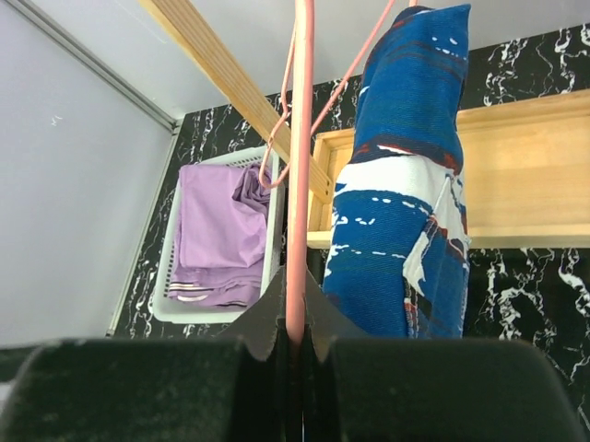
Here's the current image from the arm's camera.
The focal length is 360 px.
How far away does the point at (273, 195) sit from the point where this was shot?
26.7 in
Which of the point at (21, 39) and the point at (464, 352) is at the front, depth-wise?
the point at (464, 352)
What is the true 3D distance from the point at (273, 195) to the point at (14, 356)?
18.7 in
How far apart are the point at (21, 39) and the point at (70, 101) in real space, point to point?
5.8 in
